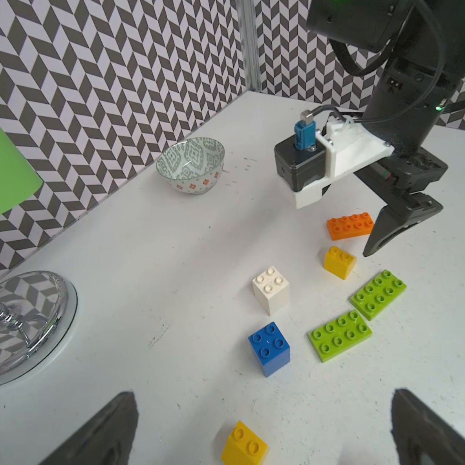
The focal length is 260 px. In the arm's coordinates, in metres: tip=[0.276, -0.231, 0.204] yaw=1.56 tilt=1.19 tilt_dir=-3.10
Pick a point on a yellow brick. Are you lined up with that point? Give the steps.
Yellow brick: pixel (244, 444)
Where the gripper would land, going straight down: (275, 452)
Gap right in the picture ≈ -0.025 m
Gap up in the picture ≈ 0.003 m
Picture right, in the arm's axes = (cos(yaw), sin(yaw)) = (cos(1.56), sin(1.56)) = (0.011, 1.000)
Picture up, in the arm's axes = (-sin(yaw), cos(yaw)) = (-1.000, 0.011)
Move = gap right * picture right + gap up * picture up = -0.025 * (0.011, 1.000) + 0.003 * (-1.000, 0.011) = (-0.003, -0.025) m
New position = tip + move = (0.276, -0.231) + (-0.003, -0.025) = (0.273, -0.256) m
Length of the move = sqrt((-0.003)^2 + (-0.025)^2) = 0.025 m
Lined up (within 0.02 m)? 0.025 >= 0.02, so no
